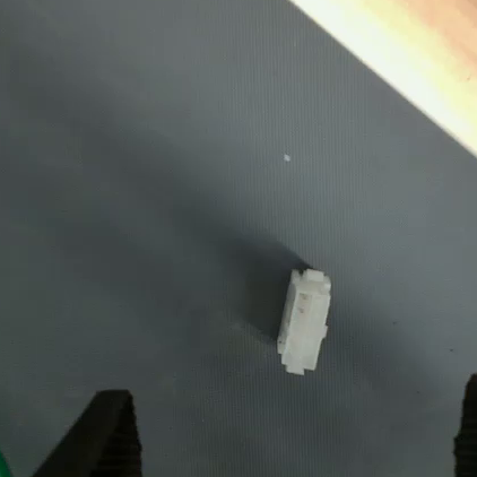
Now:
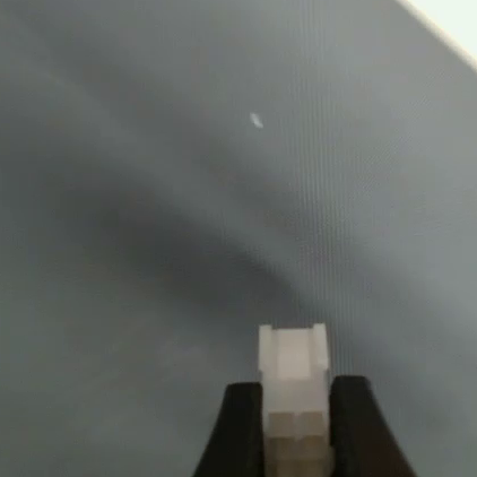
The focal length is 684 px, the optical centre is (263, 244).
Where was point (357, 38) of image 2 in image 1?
[358, 109]
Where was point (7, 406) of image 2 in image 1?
[100, 363]
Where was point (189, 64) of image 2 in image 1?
[247, 123]
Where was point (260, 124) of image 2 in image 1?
[292, 163]
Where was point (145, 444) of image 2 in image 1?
[197, 398]
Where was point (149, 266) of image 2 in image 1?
[211, 260]
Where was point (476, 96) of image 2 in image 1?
[437, 149]
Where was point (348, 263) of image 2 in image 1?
[350, 263]
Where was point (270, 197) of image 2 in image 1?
[297, 213]
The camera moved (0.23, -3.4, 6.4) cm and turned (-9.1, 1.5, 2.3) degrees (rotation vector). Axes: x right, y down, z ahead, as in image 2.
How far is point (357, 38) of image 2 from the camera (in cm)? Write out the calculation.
Match in image 1: (358, 109)
Lens distortion: small
Without the rotation = (358, 109) rotated by (9.1, -1.5, -2.3) degrees = (336, -11)
Disparity in y = -11 - 38 = -49 px
Pixels from centre = -11 - 244 = -255 px
Depth = (focal length × move down - pixels from centre × move ahead) / disparity = (684 × (-3.4) - (-255) × 6.4) / (-49) = (-2325.6 - (-1632)) / (-49) = -693.6 / (-49) = 14.2 cm
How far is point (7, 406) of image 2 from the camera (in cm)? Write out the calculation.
Match in image 1: (100, 363)
Lens distortion: small
Without the rotation = (100, 363) rotated by (9.1, -1.5, -2.3) degrees = (86, 260)
Disparity in y = 260 - 406 = -146 px
Pixels from centre = 260 - 244 = 16 px
Depth = (focal length × move down - pixels from centre × move ahead) / disparity = (684 × (-3.4) - 16 × 6.4) / (-146) = (-2325.6 - 102.4) / (-146) = -2428 / (-146) = 16.6 cm
